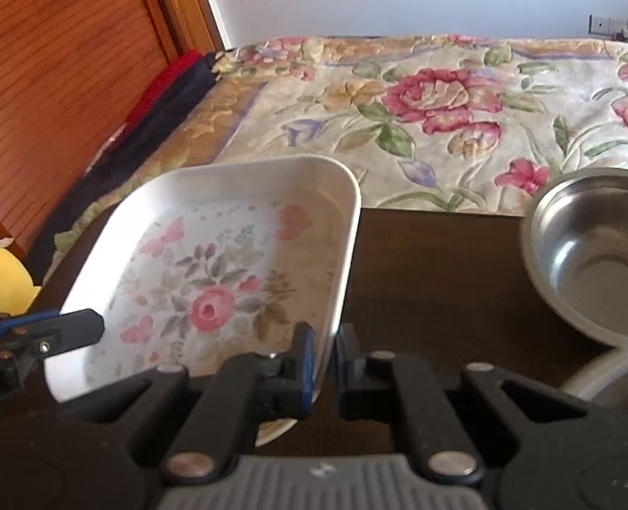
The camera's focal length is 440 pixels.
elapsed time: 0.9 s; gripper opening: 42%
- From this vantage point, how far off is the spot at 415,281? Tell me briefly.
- It's about 27.2 centimetres away.
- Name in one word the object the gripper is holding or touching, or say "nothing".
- Tray
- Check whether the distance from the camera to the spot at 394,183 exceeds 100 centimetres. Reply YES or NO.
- NO
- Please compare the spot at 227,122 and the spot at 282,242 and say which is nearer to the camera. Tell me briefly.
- Looks like the spot at 282,242.
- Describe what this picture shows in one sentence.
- A robot gripper is at the edge of a white floral tray above a dark table, with metal bowls to the right and a flower-patterned fabric behind.
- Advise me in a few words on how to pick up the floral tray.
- Grip the rim firmly, keep it level.
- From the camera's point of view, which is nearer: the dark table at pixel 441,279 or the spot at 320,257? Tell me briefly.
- Pretty sure it's the spot at 320,257.
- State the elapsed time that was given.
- The elapsed time is 0.9 s.
